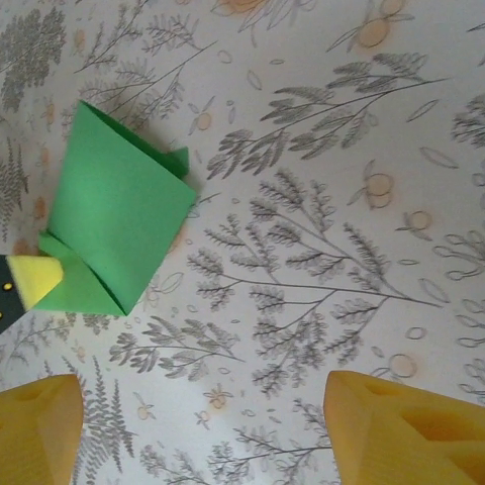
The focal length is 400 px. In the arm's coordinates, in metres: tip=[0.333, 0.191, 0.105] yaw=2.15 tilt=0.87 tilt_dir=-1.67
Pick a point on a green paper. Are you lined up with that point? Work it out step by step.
Green paper: at (122, 201)
Going straight down, the gripper lands at: (353, 337)
Error right in the image: about -0.131 m
Error up in the image: about 0.070 m
Image right, in the arm's axes = (cos(yaw), sin(yaw)) = (cos(2.15), sin(2.15)) = (-0.547, 0.837)
Image up, in the arm's axes = (-sin(yaw), cos(yaw)) = (-0.837, -0.547)
Move = error right * image right + error up * image up = -0.131 * (-0.547, 0.837) + 0.070 * (-0.837, -0.547) = (0.013, -0.148) m
Goal = tip + move = (0.333, 0.191) + (0.013, -0.148) = (0.346, 0.043) m
Distance to move = sqrt(0.013^2 + (-0.148)^2) = 0.149 m
Lined up (within 0.02 m)? 0.149 >= 0.02, so no
